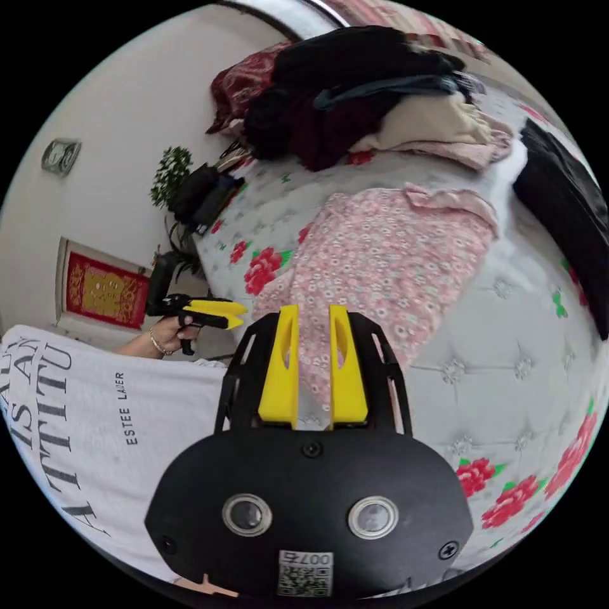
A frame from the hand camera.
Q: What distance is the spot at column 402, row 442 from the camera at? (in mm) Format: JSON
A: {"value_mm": 42}
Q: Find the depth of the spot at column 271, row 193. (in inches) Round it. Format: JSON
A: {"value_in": 20}
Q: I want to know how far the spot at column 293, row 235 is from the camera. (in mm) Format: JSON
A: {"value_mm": 391}
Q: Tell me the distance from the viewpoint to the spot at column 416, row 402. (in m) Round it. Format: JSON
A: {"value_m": 0.19}
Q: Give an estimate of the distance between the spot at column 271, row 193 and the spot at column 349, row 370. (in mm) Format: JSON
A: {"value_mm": 596}
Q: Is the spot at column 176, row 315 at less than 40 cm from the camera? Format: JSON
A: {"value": true}
